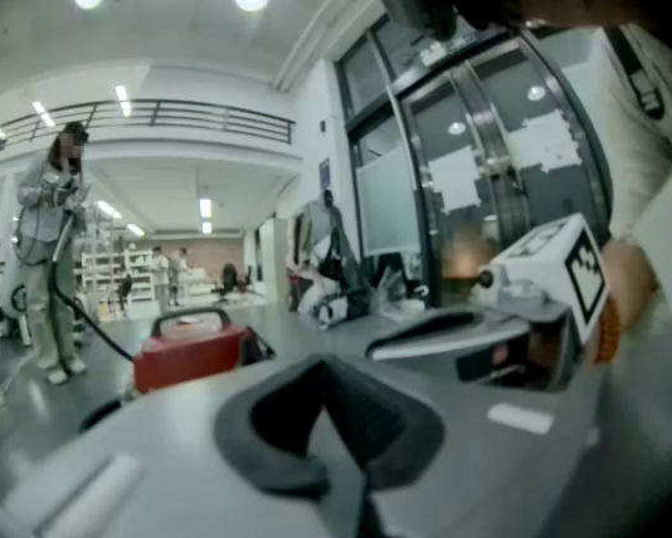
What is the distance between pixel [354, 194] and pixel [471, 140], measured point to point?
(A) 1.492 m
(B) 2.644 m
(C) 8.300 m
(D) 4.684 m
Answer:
(A) 1.492 m
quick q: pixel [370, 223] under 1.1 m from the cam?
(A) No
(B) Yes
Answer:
(A) No
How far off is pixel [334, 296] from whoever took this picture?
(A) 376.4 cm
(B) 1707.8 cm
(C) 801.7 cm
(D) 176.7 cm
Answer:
(D) 176.7 cm
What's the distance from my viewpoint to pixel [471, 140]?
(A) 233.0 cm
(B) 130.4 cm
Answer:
(B) 130.4 cm
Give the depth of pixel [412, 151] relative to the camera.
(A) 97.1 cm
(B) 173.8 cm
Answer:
(B) 173.8 cm
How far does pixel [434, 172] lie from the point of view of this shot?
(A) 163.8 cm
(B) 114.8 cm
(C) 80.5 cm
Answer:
(A) 163.8 cm
